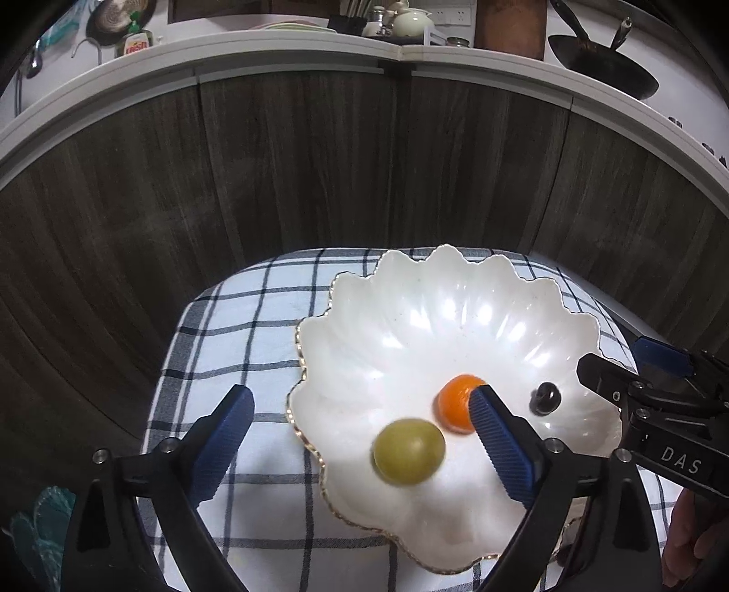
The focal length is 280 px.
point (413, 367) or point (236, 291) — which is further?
point (236, 291)

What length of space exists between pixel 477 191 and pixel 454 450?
51.7 cm

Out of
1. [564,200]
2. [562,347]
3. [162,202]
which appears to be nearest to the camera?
[562,347]

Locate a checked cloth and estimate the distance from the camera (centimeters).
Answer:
[237,318], 28.7 centimeters

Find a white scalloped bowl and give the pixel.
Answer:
[455, 291]

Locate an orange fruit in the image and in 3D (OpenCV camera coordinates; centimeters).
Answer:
(455, 402), at (6.8, 6.7, 18.8)

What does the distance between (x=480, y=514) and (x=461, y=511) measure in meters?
0.015

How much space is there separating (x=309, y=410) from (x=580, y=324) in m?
0.261

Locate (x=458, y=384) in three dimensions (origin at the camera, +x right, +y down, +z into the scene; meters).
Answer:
(0.072, 0.056, 0.197)

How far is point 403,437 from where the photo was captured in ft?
0.518

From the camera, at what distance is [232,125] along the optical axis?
0.318 meters

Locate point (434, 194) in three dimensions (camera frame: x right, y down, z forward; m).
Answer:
(0.171, -0.270, 0.600)

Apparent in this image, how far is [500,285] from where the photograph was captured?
10.64 inches

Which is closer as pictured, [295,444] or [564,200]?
[295,444]

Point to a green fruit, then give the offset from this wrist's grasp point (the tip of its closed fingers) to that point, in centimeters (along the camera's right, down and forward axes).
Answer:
(408, 450), offset (2.9, 5.1, 2.3)

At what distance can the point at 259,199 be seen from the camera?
0.431m

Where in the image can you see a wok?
(601, 59)

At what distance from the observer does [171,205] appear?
12.41 inches

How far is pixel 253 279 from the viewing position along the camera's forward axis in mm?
336

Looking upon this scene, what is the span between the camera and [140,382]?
0.393 m

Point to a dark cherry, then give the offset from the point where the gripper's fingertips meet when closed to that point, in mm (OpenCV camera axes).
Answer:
[546, 397], offset (164, 43, 69)

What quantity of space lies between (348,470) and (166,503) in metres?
0.132

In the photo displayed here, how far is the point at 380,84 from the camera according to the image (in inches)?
17.95
